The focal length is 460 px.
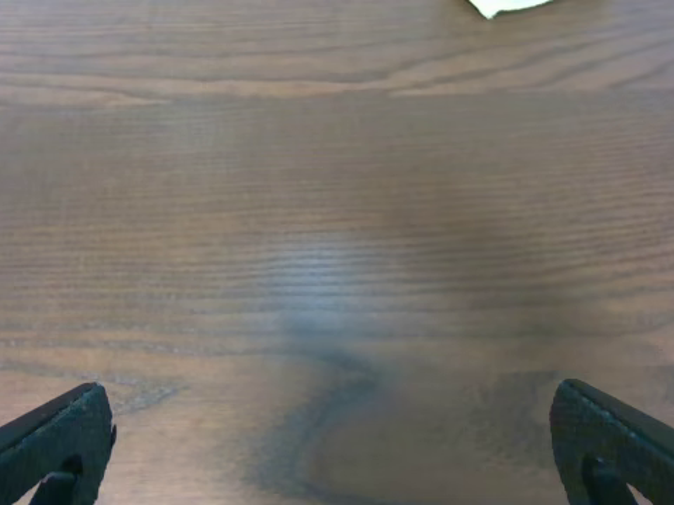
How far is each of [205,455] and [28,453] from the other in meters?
0.119

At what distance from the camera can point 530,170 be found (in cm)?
25.9

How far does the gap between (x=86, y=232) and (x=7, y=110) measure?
0.121 metres

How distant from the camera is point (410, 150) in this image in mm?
265

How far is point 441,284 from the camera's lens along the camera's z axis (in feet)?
0.720

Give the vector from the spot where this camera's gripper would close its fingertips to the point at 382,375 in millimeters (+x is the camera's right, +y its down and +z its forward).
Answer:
(22, 18, 101)

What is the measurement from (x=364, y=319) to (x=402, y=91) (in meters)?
0.160

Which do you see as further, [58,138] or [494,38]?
[494,38]

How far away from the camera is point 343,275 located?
0.724ft

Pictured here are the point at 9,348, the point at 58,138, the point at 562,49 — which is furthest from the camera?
the point at 562,49

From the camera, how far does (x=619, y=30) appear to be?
33.1 centimetres

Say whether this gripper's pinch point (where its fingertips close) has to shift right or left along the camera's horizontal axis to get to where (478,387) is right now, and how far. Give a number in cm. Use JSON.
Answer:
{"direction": "right", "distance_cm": 6.2}

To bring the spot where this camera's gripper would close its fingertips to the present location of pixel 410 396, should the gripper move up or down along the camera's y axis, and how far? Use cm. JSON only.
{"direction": "down", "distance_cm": 2.6}

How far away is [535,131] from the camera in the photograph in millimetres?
275

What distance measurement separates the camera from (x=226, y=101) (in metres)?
0.285

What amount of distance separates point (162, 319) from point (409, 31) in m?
0.261

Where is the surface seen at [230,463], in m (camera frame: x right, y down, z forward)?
(-0.041, 0.082, 0.176)

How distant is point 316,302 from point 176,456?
0.283 ft

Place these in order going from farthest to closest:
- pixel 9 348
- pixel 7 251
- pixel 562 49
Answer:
pixel 562 49 → pixel 7 251 → pixel 9 348

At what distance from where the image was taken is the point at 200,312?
0.686 ft

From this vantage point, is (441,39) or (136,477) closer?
(136,477)

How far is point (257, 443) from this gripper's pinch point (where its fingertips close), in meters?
0.099

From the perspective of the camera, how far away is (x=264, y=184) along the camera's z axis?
25.0 centimetres

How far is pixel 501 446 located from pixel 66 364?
0.186m

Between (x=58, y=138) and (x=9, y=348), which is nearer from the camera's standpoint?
(x=9, y=348)

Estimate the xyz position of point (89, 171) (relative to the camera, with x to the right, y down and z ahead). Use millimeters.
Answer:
(-140, -46, 252)

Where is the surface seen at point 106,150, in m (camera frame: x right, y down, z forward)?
(-0.135, -0.059, 0.261)
